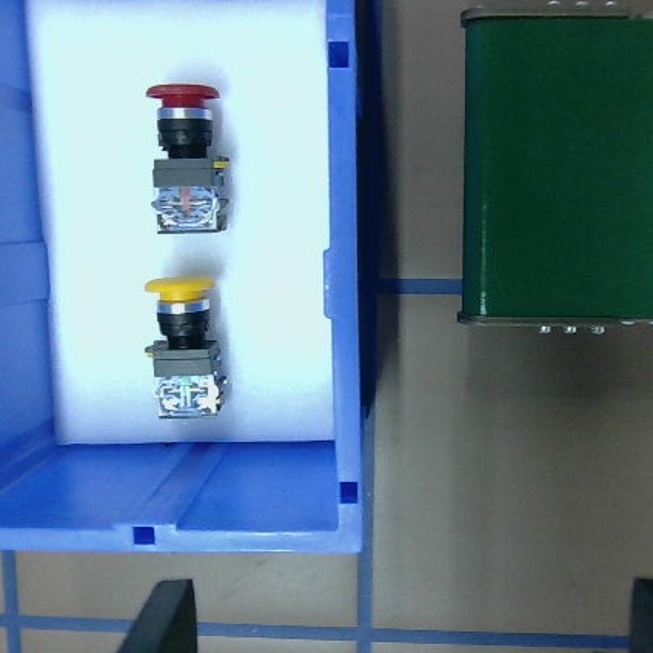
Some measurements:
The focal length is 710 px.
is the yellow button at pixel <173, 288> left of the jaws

Yes.

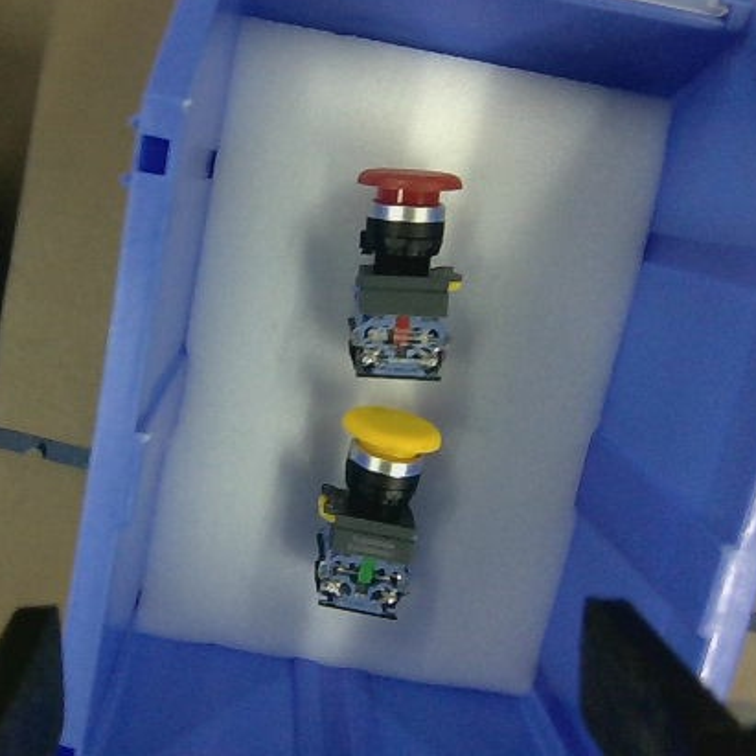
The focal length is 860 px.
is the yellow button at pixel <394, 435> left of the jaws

No.

